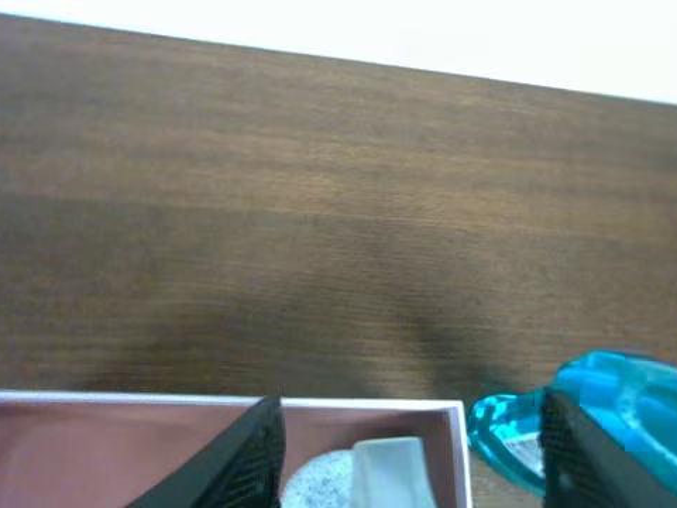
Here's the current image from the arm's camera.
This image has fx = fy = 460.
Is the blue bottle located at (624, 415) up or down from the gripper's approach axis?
down
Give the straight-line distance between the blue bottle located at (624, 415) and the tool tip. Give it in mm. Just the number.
79
